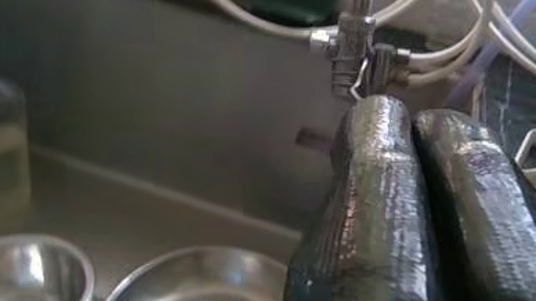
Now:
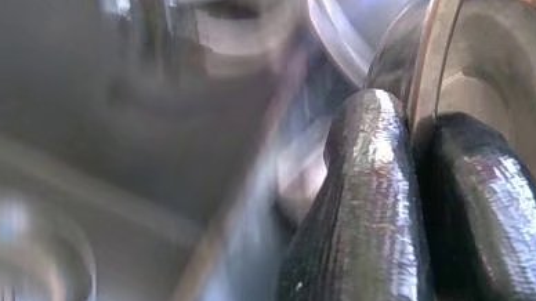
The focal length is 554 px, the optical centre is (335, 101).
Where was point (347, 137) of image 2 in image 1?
on the gripper
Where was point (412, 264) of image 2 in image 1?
on the gripper
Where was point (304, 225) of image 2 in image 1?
on the gripper
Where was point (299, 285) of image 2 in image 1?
on the gripper
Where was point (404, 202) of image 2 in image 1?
on the gripper
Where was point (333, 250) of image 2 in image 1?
on the gripper
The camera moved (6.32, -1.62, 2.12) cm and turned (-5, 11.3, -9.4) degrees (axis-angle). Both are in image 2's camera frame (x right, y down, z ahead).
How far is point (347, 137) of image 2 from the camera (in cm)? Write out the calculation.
In image 1: it moves with the camera, so can't triangulate
Depth ≈ 7.8 cm
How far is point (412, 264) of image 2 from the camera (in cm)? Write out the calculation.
In image 1: it moves with the camera, so can't triangulate
Depth ≈ 5.8 cm
